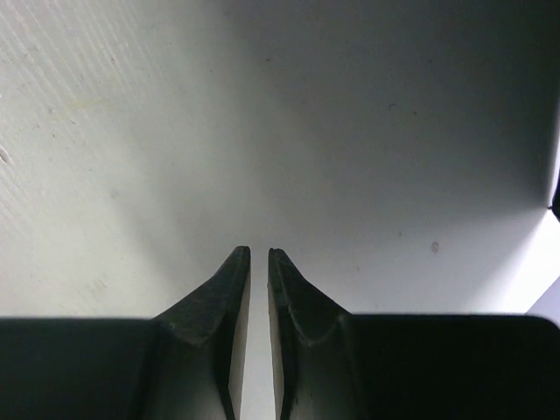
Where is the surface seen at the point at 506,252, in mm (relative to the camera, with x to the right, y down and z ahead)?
(256, 48, 436)

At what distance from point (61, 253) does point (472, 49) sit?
1.220 feet

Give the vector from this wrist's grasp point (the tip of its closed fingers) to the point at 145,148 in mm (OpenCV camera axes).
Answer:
(-70, -54, 70)

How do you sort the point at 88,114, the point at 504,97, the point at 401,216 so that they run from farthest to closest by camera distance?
the point at 504,97, the point at 401,216, the point at 88,114

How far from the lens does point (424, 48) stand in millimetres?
319

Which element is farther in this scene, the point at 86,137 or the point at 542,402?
the point at 86,137

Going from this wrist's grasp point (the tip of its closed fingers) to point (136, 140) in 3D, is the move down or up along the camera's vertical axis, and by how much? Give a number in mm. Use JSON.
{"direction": "up", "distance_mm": 58}

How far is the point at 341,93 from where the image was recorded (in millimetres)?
284

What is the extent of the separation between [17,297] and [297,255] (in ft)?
0.591

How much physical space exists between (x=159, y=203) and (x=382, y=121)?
0.188 meters

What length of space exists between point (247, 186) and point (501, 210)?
1.007 ft

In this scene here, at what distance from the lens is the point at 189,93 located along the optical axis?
0.745 feet

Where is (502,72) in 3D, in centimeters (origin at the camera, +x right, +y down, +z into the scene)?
(21.8, -13.5, 37.7)

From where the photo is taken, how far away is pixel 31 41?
0.183 metres

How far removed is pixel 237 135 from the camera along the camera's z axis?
0.248 metres

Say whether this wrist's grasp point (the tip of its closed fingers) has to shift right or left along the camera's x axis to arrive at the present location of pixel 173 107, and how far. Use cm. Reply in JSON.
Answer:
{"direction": "left", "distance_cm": 5.5}

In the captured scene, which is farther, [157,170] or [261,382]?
[261,382]

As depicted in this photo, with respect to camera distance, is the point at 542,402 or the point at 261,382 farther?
the point at 261,382

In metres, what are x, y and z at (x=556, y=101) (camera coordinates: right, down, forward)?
(0.312, -0.122, 0.435)

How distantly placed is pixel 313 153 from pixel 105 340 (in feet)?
0.843

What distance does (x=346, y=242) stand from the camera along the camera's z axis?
312mm

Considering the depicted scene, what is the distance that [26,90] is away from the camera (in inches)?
7.29

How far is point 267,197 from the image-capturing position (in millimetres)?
267

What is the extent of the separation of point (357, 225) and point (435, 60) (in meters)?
0.157

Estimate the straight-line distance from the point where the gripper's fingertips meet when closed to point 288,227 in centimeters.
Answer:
13.2

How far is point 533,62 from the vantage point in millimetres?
399

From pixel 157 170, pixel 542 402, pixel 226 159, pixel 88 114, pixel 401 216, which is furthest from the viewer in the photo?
pixel 401 216
